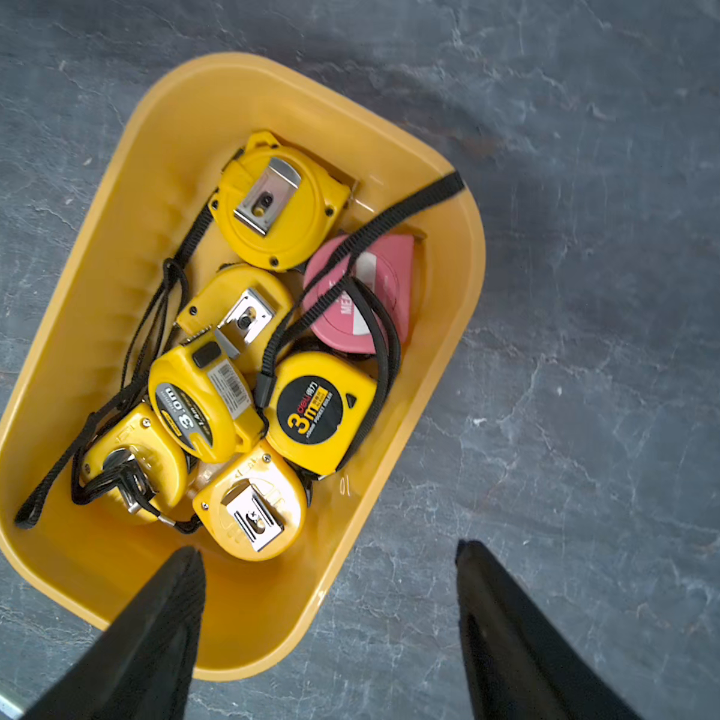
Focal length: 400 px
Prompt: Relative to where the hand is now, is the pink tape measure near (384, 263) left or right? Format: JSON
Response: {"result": "right"}

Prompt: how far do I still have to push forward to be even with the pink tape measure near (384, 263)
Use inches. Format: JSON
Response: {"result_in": 5.7}

